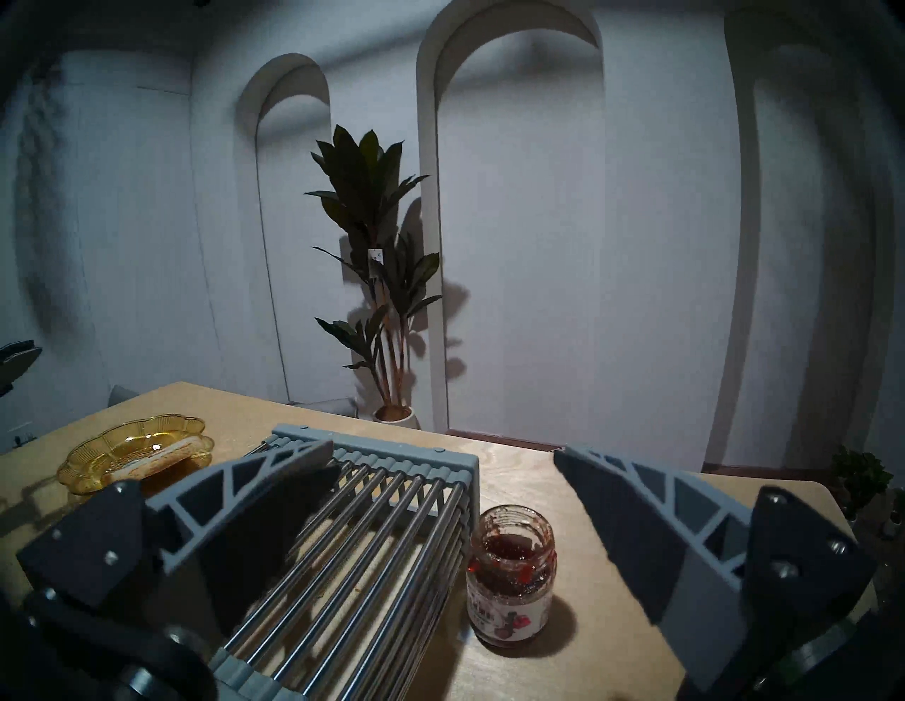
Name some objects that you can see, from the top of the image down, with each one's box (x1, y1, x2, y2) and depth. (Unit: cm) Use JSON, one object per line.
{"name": "potted plant", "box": [306, 125, 441, 427], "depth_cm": 137.8}
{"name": "bread slice", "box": [103, 435, 204, 484], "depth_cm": 31.6}
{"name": "glass jam jar", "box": [466, 505, 557, 647], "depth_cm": 17.9}

